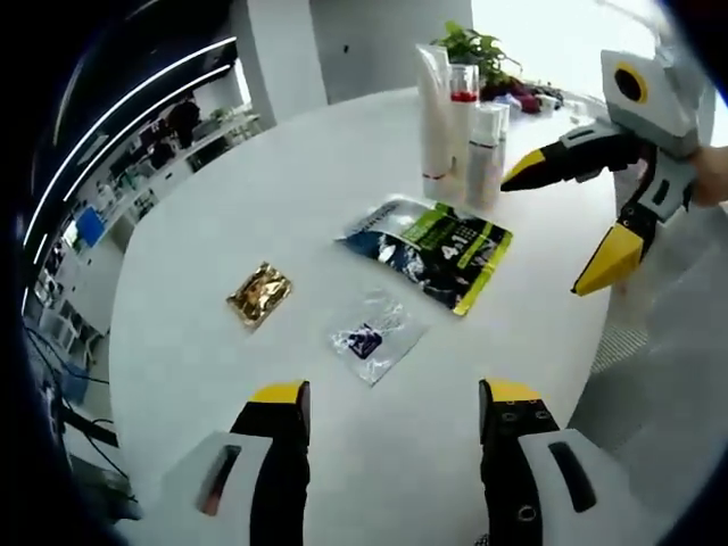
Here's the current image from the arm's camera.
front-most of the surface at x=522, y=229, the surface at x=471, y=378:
the surface at x=471, y=378
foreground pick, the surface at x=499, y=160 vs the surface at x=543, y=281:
the surface at x=543, y=281
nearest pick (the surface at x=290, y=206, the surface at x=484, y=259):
the surface at x=484, y=259
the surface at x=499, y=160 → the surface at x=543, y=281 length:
14.3 cm
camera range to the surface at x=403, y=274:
21.3 cm
